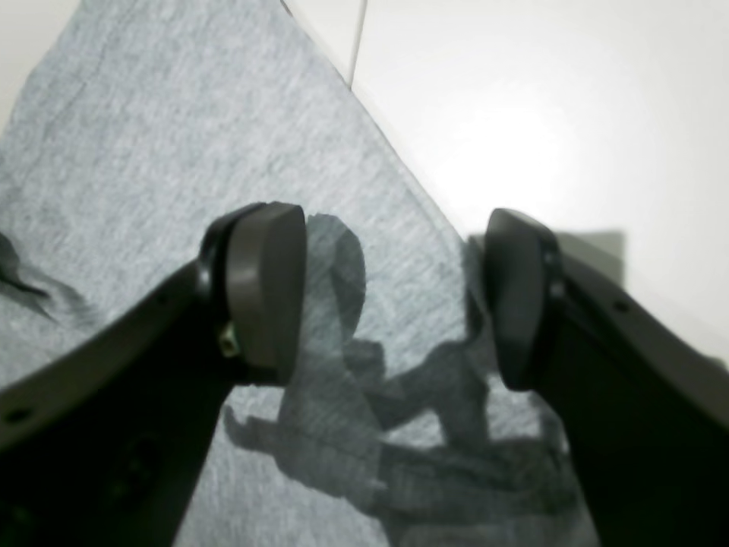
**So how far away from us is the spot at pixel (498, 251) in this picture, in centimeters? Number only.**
9.8

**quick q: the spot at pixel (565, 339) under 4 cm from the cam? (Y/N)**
N.

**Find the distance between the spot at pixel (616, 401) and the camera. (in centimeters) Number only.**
6.4

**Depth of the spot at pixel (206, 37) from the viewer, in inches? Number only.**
5.3

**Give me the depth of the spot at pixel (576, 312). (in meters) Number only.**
0.074

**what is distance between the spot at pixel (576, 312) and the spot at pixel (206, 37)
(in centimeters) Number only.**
13.5

